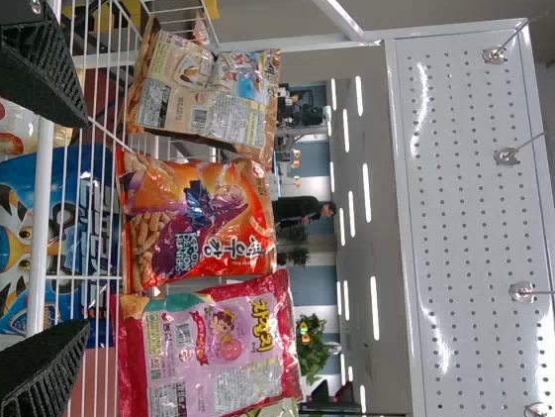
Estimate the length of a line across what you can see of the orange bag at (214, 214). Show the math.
Physical span ≈ 19.6 cm
Opposite edges: (123, 220), (272, 211)
Span in pixels = √((272 - 123)² + (220 - 211)²) = 149 px
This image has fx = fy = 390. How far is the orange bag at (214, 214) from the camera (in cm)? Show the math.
Depth = focal length × physical span / span in pixels = 390 × 19.6 / 149 = 51.3 cm
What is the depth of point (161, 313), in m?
0.456
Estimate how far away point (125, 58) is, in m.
0.611
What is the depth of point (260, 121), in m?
0.527
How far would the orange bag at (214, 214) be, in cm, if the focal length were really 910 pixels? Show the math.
Depth = focal length × physical span / span in pixels = 910 × 19.6 / 149 = 119.7 cm
